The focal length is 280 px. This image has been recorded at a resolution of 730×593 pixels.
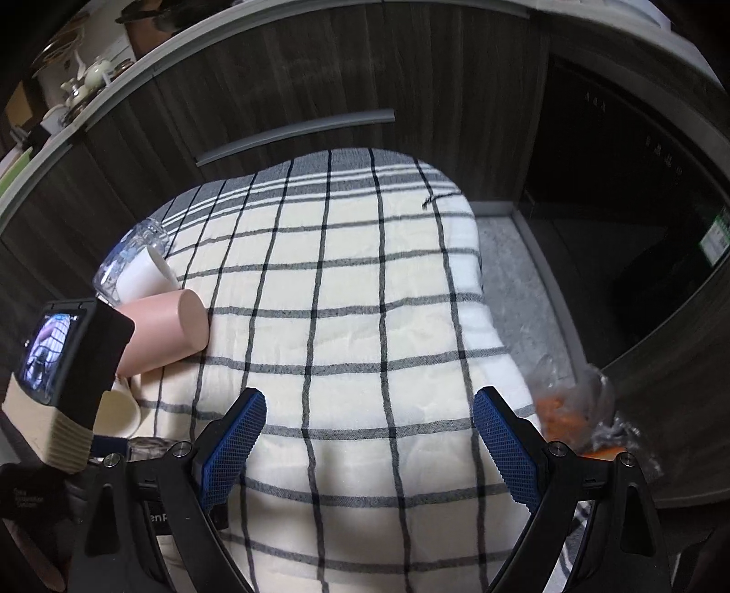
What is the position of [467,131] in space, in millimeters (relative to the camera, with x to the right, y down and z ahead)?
(273, -503, 620)

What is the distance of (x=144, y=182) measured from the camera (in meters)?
0.634

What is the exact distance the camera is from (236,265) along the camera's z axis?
285 millimetres

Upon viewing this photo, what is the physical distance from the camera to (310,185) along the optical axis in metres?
0.341

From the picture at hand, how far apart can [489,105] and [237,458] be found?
838 millimetres

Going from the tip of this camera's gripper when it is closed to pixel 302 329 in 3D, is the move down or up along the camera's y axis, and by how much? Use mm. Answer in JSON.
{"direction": "up", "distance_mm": 23}

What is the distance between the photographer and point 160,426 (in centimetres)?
19.7

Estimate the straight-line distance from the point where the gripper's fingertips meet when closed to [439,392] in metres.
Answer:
0.084

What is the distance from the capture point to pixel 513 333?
702 mm

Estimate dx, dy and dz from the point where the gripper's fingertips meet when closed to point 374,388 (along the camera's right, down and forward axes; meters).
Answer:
(0.003, 0.019, 0.072)

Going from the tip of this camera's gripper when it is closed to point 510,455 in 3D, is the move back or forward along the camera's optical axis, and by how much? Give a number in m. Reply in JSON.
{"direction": "back", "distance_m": 0.057}

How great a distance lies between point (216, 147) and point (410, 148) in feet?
1.815

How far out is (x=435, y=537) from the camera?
5.48 inches

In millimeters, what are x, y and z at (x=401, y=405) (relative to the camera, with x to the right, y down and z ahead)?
(23, 65, 192)

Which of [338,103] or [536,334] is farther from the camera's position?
[536,334]

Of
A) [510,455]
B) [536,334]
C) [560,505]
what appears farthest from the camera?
[536,334]

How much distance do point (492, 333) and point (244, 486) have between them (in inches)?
9.08

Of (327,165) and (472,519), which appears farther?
(327,165)

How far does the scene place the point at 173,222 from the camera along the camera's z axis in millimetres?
362

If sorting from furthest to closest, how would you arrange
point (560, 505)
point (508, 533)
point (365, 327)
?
point (365, 327) → point (508, 533) → point (560, 505)

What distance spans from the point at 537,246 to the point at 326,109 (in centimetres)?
72.3

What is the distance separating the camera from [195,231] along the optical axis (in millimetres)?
335

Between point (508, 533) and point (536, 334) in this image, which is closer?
point (508, 533)

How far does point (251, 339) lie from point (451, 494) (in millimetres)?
204

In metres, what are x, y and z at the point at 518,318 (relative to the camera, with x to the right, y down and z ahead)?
(0.428, 0.014, 0.721)

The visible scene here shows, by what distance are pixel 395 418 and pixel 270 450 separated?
0.319 ft

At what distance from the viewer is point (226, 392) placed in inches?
8.31
